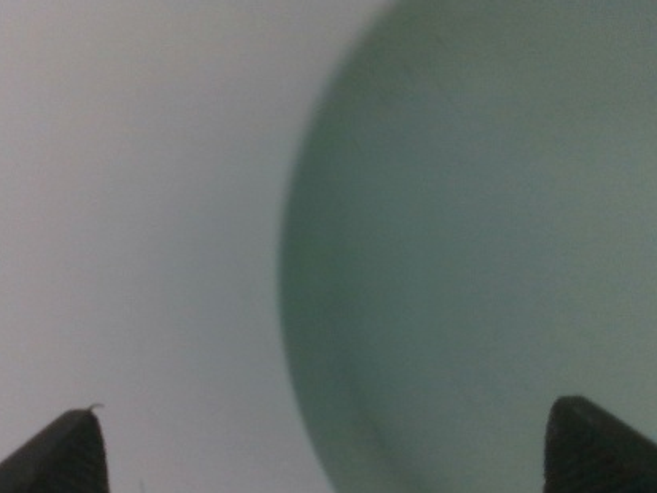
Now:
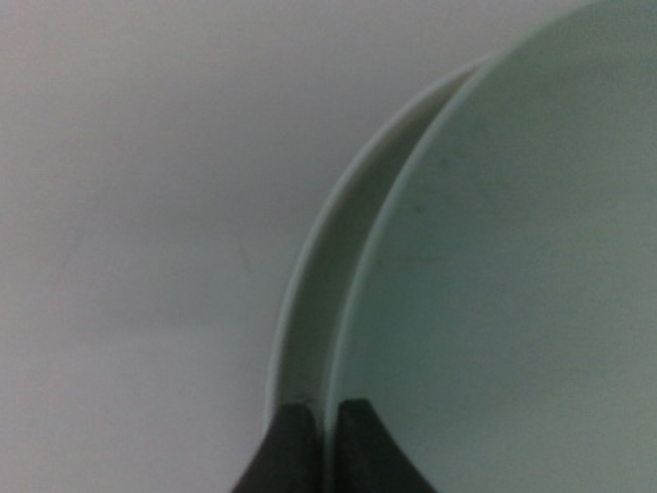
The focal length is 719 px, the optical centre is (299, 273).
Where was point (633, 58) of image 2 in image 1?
out of view
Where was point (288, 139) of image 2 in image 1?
out of view
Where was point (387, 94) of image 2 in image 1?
out of view
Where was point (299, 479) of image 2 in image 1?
on the gripper
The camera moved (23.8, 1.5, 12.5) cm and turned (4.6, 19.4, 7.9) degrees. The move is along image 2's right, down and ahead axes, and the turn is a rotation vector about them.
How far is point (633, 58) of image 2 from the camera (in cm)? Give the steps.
In image 1: out of view, so can't triangulate
Estimated depth: about 16.2 cm
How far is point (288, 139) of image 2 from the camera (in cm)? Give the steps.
In image 1: out of view, so can't triangulate
Estimated depth: about 17.2 cm
